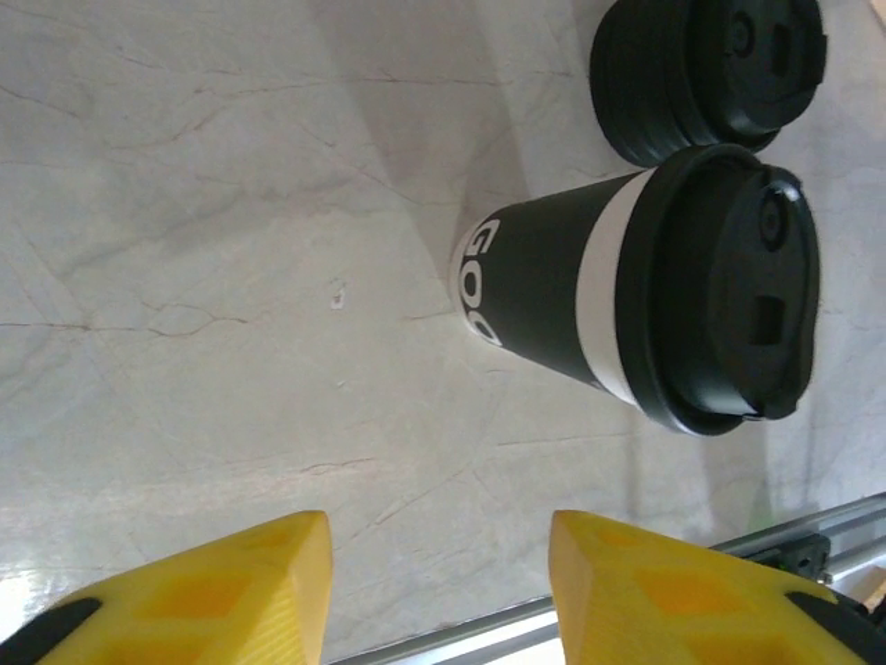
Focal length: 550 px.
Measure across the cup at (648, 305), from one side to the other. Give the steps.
Actual size ≈ 8.0 cm
Opposite edges: (608, 182), (689, 432)
Size in the image = √((689 - 608)² + (432 - 182)²) = 263 px
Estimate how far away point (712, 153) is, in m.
0.15
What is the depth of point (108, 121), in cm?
17.5
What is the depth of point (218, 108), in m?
0.19
